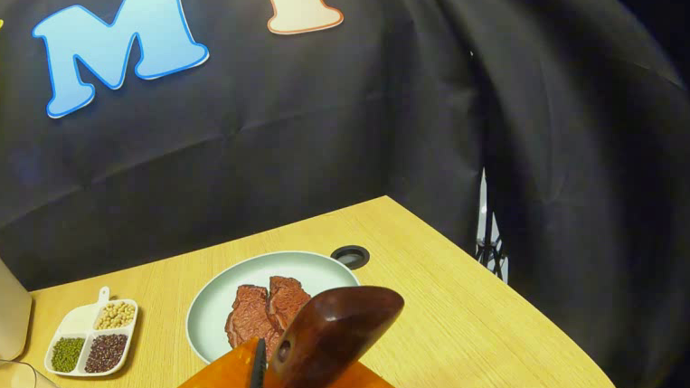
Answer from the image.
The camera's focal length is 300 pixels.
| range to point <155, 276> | 0.368m |
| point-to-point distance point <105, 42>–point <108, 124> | 0.199m |
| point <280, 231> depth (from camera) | 0.471m |
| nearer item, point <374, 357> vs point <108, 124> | point <374, 357> |
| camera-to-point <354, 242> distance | 0.415m |
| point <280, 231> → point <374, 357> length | 0.298m |
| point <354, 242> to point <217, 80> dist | 0.412m |
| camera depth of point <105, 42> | 0.344m |
